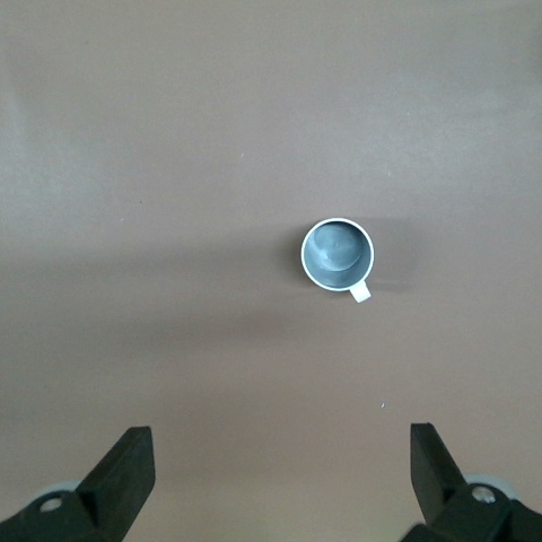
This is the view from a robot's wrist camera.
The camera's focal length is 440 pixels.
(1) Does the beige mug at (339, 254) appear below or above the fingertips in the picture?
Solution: above
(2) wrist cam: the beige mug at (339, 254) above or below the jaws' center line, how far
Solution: 3.5 cm up
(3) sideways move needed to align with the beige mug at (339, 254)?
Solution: 5.1 cm to the right
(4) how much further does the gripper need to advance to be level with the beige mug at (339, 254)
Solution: 42.4 cm
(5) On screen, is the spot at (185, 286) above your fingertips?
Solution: yes
